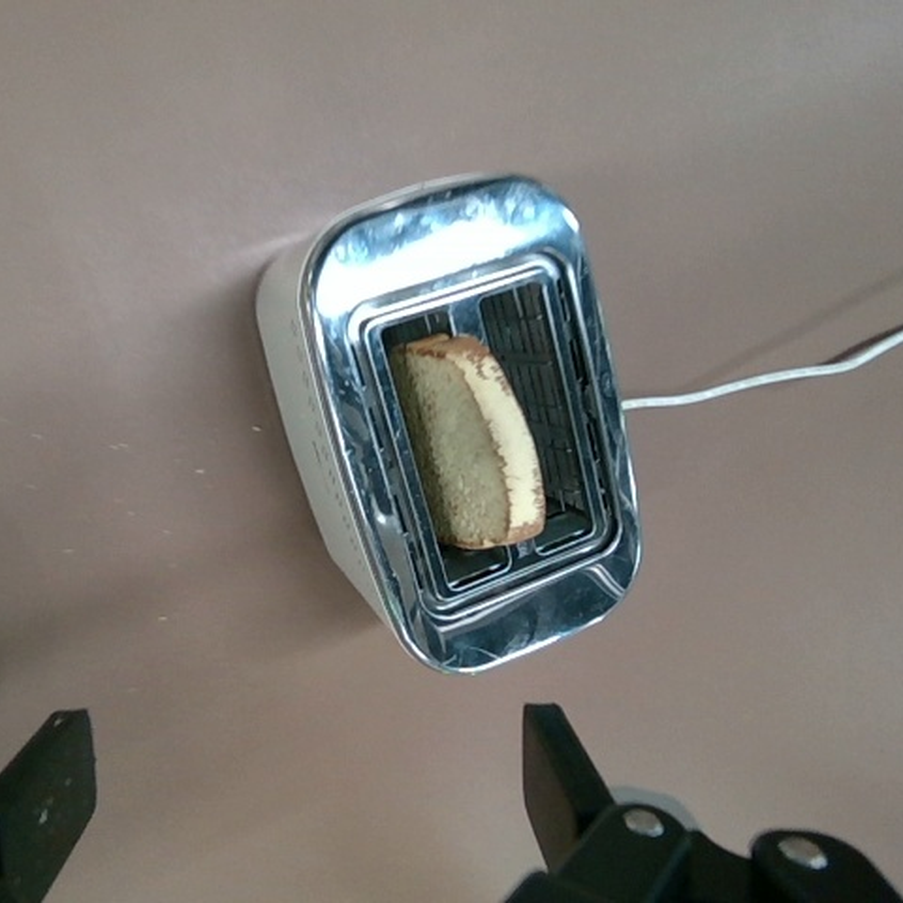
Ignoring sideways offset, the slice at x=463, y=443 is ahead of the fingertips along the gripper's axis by 7 in.
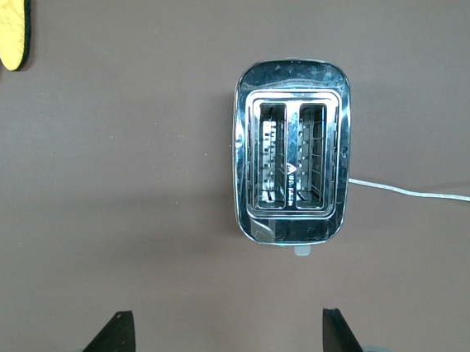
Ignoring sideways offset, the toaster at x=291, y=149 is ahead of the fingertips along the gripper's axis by 11 in.
